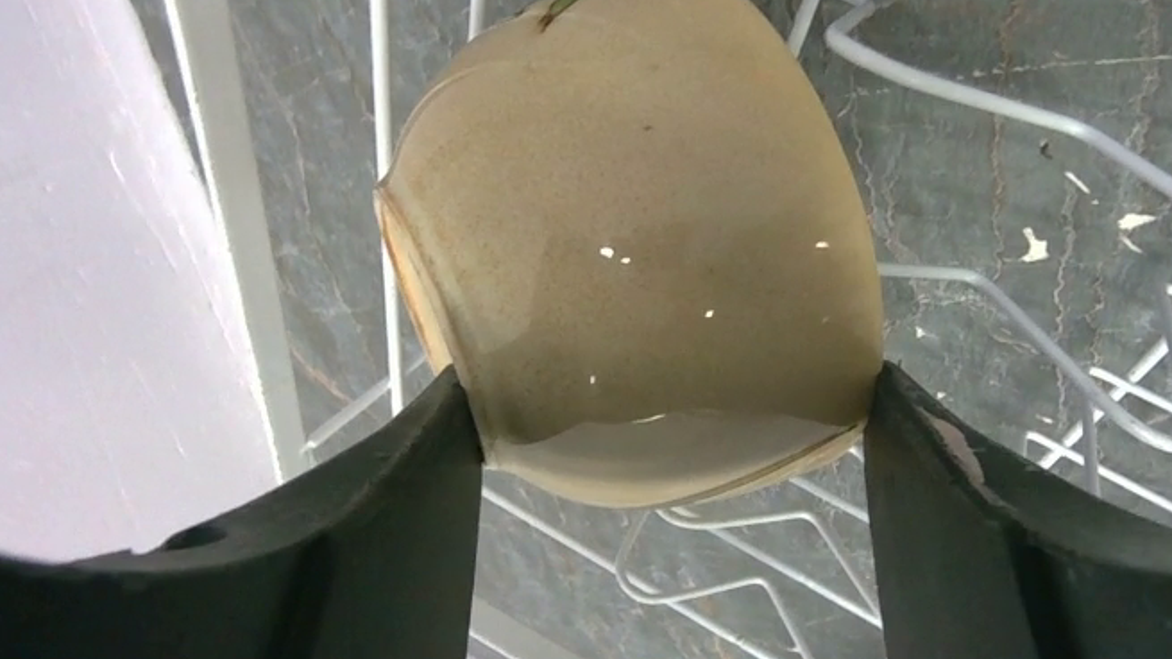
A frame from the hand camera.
* **the speckled bowl grasp width:** 0.075m
* **distance from camera to the speckled bowl:** 0.116m
